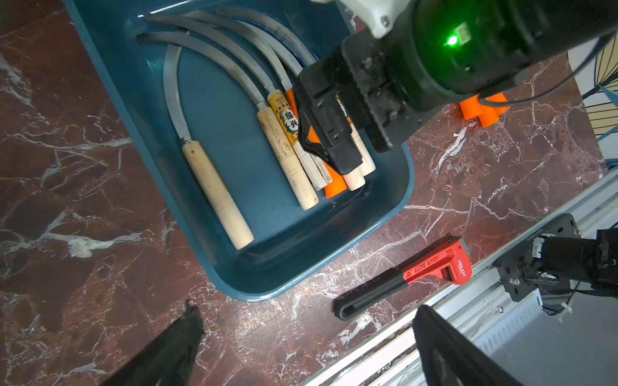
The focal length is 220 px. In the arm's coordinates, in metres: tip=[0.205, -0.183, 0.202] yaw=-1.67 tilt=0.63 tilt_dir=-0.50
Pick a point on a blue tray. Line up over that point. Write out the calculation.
Blue tray: at (267, 290)
Spot straight below the gripper: (268, 252)
Offset right in the image ≈ -0.006 m
Offset up in the image ≈ -0.025 m
Image right, in the arm's axes = (cos(yaw), sin(yaw)) = (cos(-1.67), sin(-1.67)) = (-0.099, -0.995)
Image up, in the arm's axes = (-sin(yaw), cos(yaw)) = (0.995, -0.099)
Move = offset right * image right + offset up * image up = -0.006 * (-0.099, -0.995) + (-0.025) * (0.995, -0.099) = (-0.024, 0.008) m
Target = tip + move = (0.205, -0.183) + (-0.024, 0.008) = (0.181, -0.175) m
Length of the move = sqrt((-0.024)^2 + 0.008^2) = 0.025 m
Already lined up (within 0.02 m)? 0.025 >= 0.02, so no
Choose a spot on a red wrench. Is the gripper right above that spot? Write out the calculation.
Red wrench: at (435, 267)
Spot straight below the gripper: (268, 252)
Offset right in the image ≈ 0.240 m
Offset up in the image ≈ -0.028 m
Image right, in the arm's axes = (cos(yaw), sin(yaw)) = (cos(-1.67), sin(-1.67)) = (-0.099, -0.995)
Image up, in the arm's axes = (-sin(yaw), cos(yaw)) = (0.995, -0.099)
Move = offset right * image right + offset up * image up = 0.240 * (-0.099, -0.995) + (-0.028) * (0.995, -0.099) = (-0.052, -0.236) m
Target = tip + move = (0.205, -0.183) + (-0.052, -0.236) = (0.153, -0.419) m
Length of the move = sqrt((-0.052)^2 + (-0.236)^2) = 0.242 m
Lined up (within 0.02 m)? 0.242 >= 0.02, so no
